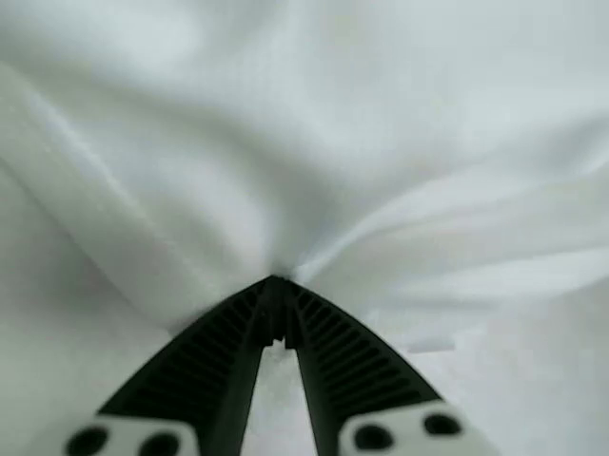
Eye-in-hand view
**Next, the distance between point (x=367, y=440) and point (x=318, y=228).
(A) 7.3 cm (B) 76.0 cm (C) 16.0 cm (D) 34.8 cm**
(A)

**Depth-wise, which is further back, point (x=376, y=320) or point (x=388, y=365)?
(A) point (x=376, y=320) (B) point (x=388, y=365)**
(A)

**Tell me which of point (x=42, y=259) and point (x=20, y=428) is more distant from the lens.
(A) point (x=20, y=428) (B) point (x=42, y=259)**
(A)

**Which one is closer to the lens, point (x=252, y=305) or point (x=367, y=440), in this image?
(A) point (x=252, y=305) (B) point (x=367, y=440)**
(B)

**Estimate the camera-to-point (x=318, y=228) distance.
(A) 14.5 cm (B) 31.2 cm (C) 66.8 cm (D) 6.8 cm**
(A)

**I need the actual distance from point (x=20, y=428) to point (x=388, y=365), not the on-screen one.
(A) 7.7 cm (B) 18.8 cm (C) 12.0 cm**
(C)

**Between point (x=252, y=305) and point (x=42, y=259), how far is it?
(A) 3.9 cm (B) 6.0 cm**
(B)

